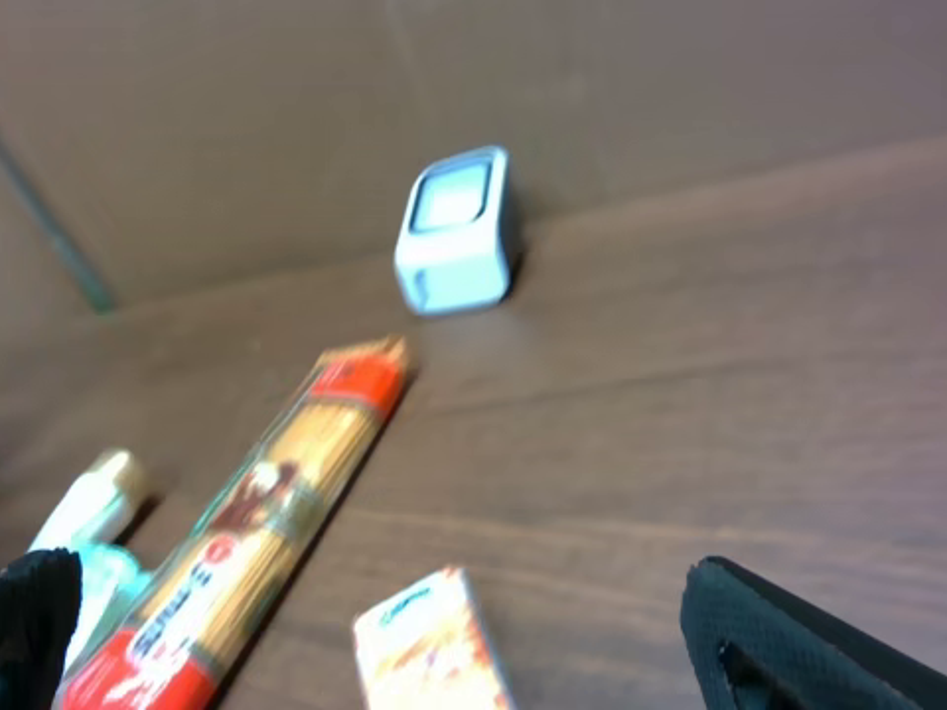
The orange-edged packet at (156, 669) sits 24.6 centimetres from the gripper's fingertips.
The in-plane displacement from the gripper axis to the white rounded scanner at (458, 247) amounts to 5.8 centimetres right and 6.3 centimetres down.
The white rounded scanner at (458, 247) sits 43.1 centimetres from the gripper's fingertips.
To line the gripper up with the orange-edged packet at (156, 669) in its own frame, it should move 10.3 centimetres left and 18.1 centimetres down.
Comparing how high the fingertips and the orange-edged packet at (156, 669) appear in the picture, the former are higher.
